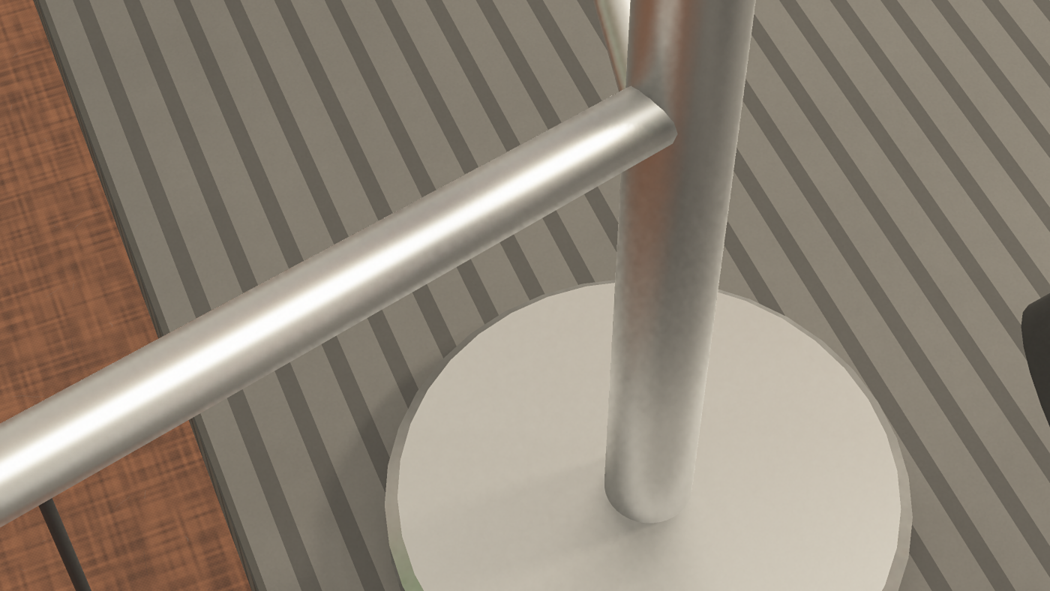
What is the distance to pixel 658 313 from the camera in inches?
13.75

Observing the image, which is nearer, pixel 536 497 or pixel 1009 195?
pixel 536 497

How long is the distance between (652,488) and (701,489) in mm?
21

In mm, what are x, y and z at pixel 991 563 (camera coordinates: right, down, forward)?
(104, 60, 423)

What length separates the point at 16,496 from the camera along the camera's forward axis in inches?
9.35

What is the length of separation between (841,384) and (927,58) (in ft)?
0.392

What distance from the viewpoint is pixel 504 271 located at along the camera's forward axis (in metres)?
0.470

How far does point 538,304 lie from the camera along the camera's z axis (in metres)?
0.447

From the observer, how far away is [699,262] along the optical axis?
338 millimetres

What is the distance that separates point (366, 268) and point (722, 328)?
0.187 meters

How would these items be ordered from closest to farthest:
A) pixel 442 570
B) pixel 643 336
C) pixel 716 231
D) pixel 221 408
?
pixel 716 231
pixel 643 336
pixel 442 570
pixel 221 408

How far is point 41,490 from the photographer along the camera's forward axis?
0.788 ft

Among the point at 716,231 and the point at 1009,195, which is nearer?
the point at 716,231

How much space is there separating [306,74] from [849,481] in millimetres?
187

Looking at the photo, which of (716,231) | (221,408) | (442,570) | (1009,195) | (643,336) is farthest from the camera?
(1009,195)

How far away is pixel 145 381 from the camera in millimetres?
249

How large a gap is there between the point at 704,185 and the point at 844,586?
0.123m

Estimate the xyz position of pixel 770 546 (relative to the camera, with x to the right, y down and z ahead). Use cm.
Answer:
(5.3, 5.4, 41.0)

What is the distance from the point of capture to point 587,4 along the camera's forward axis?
523mm

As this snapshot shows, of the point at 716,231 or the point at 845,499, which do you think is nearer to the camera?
the point at 716,231

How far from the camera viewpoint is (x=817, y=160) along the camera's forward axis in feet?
1.609

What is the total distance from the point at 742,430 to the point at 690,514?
25 millimetres

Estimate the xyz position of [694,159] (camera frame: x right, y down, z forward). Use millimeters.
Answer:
(28, -22, 313)
